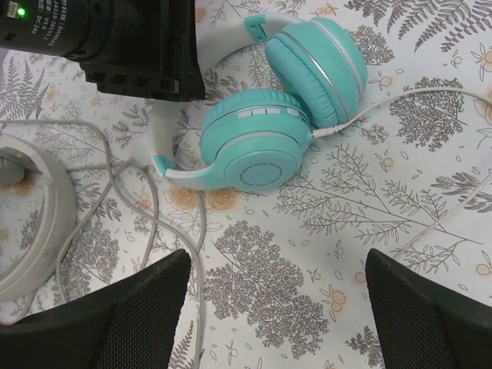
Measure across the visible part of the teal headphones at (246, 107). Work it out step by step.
Real size ≈ 17.8 cm
Opposite edges: (170, 182), (334, 22)
Apparent size = √((334 − 170)² + (182 − 22)²) = 229 px
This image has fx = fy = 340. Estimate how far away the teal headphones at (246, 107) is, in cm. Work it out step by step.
Distance from the camera = focal length × real size ÷ apparent size = 340 × 17.8 ÷ 229 = 26.4 cm
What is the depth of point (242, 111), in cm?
24.5
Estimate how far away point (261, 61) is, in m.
0.34
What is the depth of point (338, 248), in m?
0.28
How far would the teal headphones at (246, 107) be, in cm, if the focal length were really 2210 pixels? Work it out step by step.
Distance from the camera = focal length × real size ÷ apparent size = 2210 × 17.8 ÷ 229 = 171.8 cm
